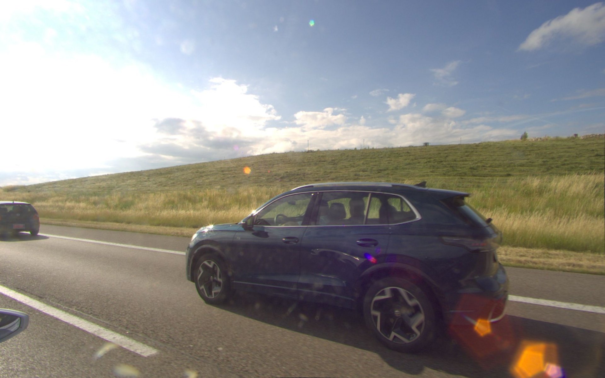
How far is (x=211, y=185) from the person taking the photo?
49551 mm

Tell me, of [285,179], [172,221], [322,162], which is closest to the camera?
[172,221]

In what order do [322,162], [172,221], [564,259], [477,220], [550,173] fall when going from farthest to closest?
1. [322,162]
2. [550,173]
3. [172,221]
4. [564,259]
5. [477,220]

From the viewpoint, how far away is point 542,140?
63208mm

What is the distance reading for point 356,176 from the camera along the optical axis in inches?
1553

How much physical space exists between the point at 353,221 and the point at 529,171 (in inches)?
1467

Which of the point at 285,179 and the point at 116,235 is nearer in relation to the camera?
the point at 116,235

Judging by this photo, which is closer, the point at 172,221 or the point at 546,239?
the point at 546,239

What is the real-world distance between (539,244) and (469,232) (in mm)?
8891

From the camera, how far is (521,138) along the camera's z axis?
68.1 m

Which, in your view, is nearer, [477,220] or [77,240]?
[477,220]

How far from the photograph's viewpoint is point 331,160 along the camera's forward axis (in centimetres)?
6208

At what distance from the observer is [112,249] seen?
946cm

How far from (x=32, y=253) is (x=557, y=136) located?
82.6 m

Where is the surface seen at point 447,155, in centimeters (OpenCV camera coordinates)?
(2387, -626, 5113)

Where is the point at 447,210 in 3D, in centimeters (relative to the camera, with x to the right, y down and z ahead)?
(140, 14, 298)

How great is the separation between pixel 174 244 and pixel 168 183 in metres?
50.5

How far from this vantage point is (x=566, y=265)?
7.02m

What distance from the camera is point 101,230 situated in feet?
50.4

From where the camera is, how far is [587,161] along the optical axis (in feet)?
109

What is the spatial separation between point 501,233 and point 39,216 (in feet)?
53.6

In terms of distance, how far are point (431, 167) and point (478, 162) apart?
6.50m

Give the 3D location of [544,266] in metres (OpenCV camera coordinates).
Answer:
(5.47, 1.56, 7.01)
